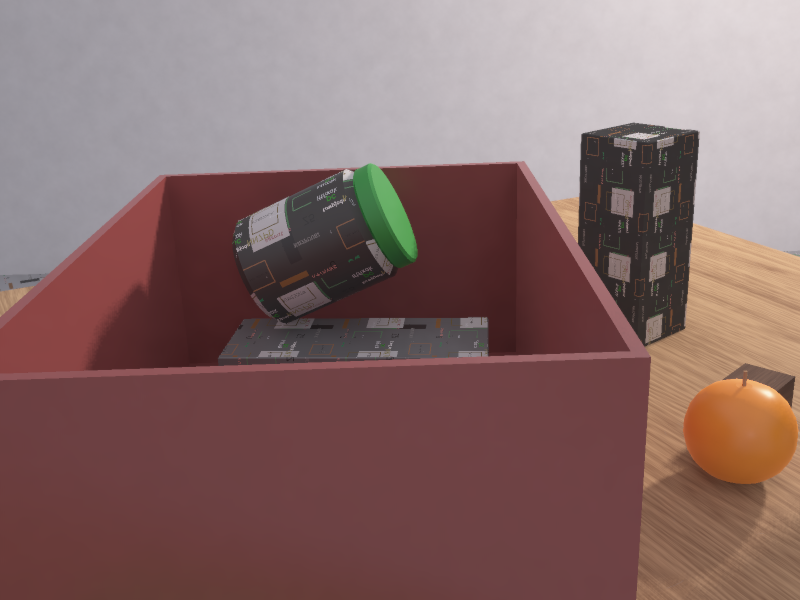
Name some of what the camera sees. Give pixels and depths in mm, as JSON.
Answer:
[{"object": "box", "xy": [640, 220], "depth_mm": 768}]

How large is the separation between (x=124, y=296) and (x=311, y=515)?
0.288 metres

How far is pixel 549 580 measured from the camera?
1.364 feet

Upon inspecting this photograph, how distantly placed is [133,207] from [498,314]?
31.7 cm

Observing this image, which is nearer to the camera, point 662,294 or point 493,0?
point 662,294

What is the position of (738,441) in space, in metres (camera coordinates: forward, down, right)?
(0.567, 0.087, 0.209)

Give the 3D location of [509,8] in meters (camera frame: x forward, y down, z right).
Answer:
(3.025, -0.959, 0.360)

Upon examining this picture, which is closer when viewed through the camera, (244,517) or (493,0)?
(244,517)

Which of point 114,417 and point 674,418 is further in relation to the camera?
point 674,418

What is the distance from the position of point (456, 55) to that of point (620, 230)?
7.922 feet

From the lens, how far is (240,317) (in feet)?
2.601

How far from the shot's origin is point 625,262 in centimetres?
79.1

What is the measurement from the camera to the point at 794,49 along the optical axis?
3.054 meters

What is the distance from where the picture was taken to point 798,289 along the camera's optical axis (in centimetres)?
93.6

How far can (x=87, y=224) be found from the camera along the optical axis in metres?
3.303

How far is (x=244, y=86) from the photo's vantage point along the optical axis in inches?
123.07

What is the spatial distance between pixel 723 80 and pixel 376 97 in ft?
3.840

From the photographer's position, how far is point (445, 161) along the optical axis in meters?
3.203
